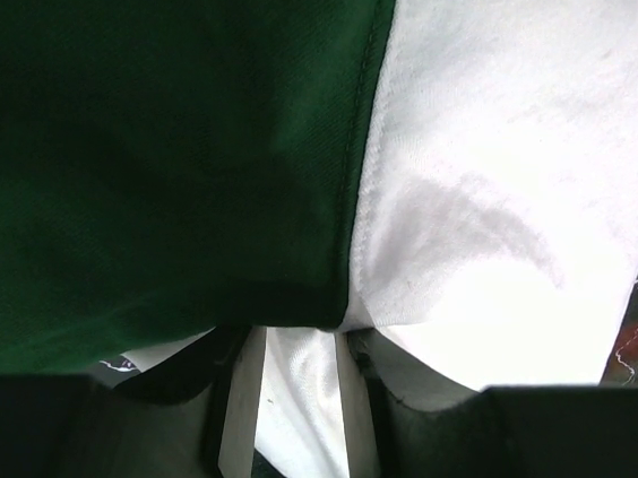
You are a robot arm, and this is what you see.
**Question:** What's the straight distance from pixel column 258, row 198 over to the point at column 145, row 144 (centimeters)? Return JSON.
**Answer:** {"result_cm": 2.6}

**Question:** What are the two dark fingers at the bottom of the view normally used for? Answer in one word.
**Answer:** Gripping

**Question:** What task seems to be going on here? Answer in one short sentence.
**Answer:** The gripper seems to be handling pieces of cloth, perhaps to pick up or fold them.

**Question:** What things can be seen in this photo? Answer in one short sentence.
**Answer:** Dark green fabric, white fabric and two dark gripper fingers can be seen.

